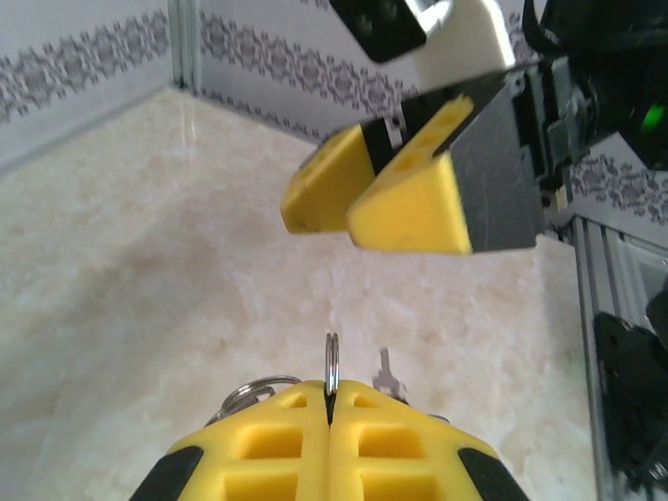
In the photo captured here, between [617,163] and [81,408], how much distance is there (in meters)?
0.721

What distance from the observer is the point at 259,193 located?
1.807ft

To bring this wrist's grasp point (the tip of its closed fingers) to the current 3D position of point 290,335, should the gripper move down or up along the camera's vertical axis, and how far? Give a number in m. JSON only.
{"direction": "down", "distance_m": 0.047}

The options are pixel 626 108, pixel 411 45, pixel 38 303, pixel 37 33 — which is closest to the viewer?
pixel 411 45

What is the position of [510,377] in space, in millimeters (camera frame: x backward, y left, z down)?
(-423, -190, 128)

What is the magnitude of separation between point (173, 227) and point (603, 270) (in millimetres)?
582

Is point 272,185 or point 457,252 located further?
point 272,185

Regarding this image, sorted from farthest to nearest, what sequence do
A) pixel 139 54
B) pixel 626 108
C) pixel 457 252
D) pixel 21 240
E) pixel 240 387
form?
1. pixel 139 54
2. pixel 21 240
3. pixel 240 387
4. pixel 626 108
5. pixel 457 252

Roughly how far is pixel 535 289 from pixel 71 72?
685 mm

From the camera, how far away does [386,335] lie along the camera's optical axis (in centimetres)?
43.0

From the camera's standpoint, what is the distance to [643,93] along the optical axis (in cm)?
21.2

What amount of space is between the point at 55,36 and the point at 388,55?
532 mm

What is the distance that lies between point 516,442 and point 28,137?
2.210 ft

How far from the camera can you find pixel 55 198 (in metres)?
0.476

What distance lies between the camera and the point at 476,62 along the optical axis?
176 mm

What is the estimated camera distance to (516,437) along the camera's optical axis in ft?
1.237

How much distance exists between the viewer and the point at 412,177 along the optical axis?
12.9cm

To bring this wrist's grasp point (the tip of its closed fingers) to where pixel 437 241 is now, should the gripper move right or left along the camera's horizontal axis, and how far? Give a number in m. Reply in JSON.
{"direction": "right", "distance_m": 0.035}

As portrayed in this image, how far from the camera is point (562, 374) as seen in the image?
0.437m

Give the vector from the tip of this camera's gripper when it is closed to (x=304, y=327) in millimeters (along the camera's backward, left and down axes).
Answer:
(-325, 24, 40)

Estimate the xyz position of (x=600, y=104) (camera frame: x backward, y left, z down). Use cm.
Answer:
(-20.0, -13.5, -7.3)

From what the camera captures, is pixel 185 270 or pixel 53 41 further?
pixel 53 41

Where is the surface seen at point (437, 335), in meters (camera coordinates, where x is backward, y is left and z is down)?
(-0.442, -0.119, 0.088)

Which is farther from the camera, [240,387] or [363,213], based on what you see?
[240,387]

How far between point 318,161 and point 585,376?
0.411 meters

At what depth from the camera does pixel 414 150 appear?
14.2 centimetres

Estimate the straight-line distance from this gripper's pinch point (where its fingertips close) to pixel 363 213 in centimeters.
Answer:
6.6
